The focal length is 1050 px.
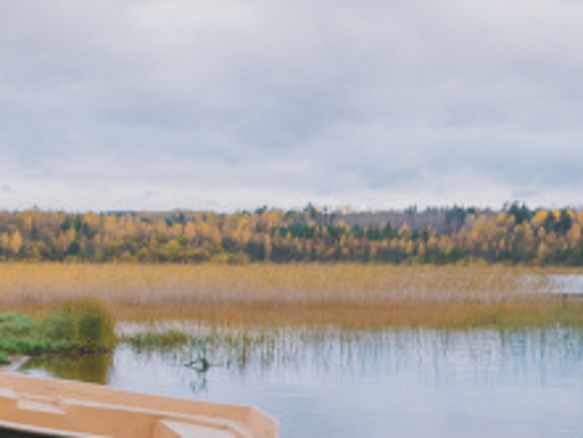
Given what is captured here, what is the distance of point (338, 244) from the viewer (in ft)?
240

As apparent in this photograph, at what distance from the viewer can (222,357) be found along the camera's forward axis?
20.8m

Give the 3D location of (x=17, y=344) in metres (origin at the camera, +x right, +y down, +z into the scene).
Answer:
(-4.55, 2.16, 18.93)

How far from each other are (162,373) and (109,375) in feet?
3.56

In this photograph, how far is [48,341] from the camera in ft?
65.8

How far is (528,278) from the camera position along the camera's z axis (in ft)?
116

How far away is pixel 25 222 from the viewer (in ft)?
225

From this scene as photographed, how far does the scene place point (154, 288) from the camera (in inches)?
1072

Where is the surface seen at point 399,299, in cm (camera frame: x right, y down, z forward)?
(299, 222, 2884)

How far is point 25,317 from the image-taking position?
70.7 ft

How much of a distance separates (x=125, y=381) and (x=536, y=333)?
446 inches

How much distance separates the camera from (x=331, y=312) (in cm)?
2704

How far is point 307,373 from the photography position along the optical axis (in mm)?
19162

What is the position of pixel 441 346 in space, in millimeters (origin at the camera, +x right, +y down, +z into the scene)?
(3245, 2768, 22484)

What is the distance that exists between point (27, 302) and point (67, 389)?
592 inches
